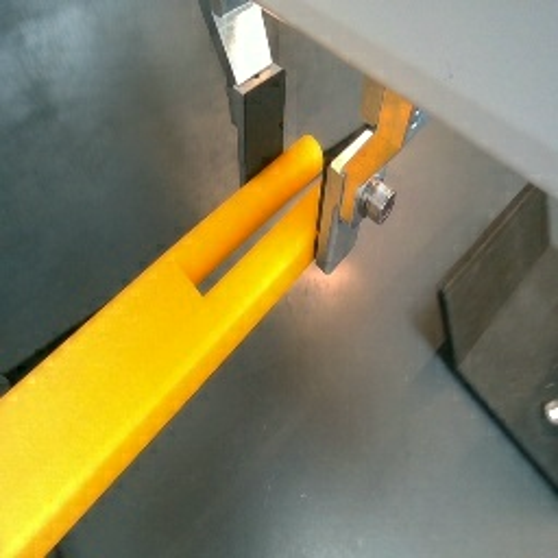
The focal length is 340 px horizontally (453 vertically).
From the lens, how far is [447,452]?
182mm

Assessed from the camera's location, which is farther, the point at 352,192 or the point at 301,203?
the point at 301,203

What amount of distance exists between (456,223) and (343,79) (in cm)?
12.4

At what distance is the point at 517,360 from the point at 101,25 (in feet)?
0.94

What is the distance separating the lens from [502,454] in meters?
0.18

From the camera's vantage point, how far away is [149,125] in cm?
20.9

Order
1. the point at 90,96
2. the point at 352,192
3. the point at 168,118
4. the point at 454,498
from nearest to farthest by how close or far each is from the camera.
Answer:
the point at 352,192, the point at 454,498, the point at 90,96, the point at 168,118

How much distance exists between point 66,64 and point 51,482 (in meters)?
0.17

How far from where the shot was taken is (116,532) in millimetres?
159

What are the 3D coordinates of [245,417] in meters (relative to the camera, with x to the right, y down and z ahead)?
(-0.015, 0.056, 0.186)

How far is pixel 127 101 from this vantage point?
0.20 meters

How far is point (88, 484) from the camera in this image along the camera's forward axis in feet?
0.31

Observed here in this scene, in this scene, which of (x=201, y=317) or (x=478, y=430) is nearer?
(x=201, y=317)

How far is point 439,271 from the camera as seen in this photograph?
9.31 inches

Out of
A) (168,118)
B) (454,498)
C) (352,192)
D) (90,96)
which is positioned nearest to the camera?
(352,192)

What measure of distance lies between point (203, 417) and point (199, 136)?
0.437ft

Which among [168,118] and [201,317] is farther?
[168,118]

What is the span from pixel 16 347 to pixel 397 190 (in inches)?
10.48

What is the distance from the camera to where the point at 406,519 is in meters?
0.17

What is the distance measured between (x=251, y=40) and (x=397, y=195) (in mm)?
174

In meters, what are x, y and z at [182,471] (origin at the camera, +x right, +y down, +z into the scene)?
(-0.046, 0.073, 0.172)

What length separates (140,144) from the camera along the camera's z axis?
20.7cm

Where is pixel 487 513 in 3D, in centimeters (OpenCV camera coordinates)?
(10.8, 8.8, 17.0)
